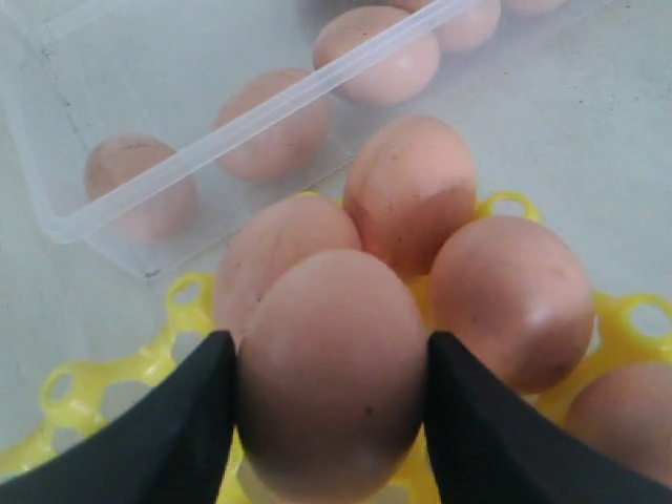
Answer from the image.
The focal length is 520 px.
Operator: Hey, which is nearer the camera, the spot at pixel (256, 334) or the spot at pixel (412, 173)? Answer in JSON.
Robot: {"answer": "spot at pixel (256, 334)"}
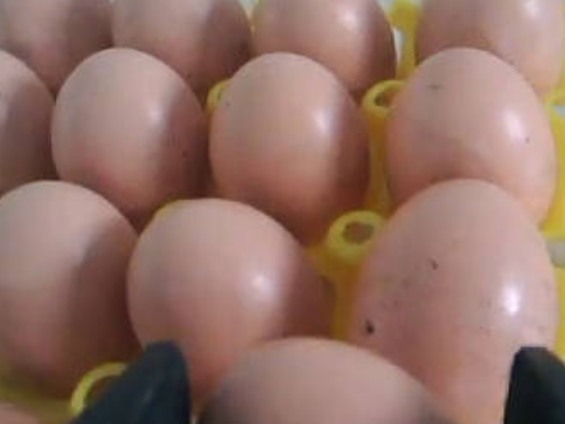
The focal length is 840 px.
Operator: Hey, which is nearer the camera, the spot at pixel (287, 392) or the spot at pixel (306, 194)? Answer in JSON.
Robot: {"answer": "spot at pixel (287, 392)"}
